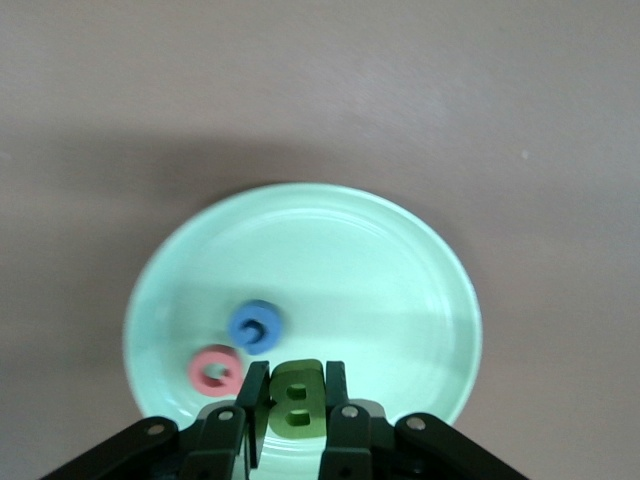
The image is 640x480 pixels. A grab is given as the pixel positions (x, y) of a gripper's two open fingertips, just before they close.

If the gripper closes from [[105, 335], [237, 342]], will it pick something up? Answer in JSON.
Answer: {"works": false, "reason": "finger_hits_object"}

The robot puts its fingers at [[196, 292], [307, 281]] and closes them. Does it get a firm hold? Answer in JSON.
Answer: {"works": false, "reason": "misses"}

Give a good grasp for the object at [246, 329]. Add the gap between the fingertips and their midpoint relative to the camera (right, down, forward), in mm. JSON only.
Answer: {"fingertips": [[210, 315], [299, 335]], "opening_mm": 54, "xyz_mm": [-40, 50, 229]}

